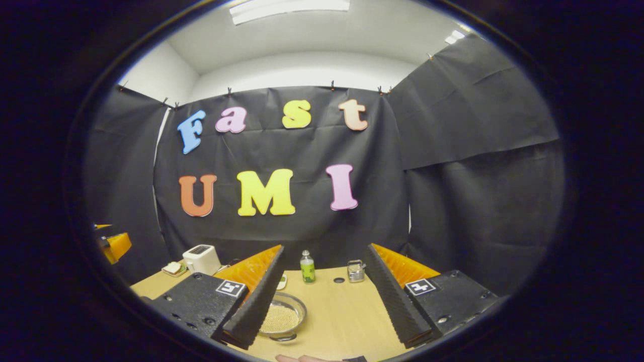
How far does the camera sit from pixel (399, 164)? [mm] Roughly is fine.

992

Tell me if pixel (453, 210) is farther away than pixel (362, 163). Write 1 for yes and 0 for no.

0

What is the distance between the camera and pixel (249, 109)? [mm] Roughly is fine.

960

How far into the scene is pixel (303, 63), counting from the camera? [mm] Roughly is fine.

1149

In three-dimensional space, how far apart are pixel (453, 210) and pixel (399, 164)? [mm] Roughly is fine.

518

